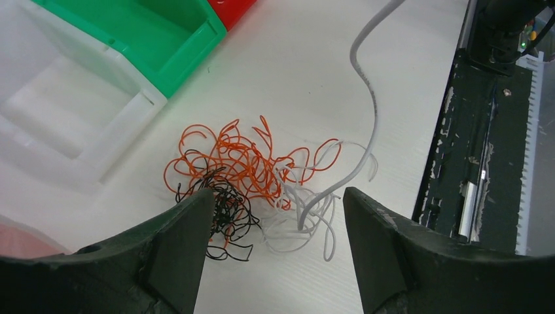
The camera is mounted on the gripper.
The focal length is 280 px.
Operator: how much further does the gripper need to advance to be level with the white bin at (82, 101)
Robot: 19.1 centimetres
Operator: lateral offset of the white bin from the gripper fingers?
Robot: 24.1 centimetres to the left
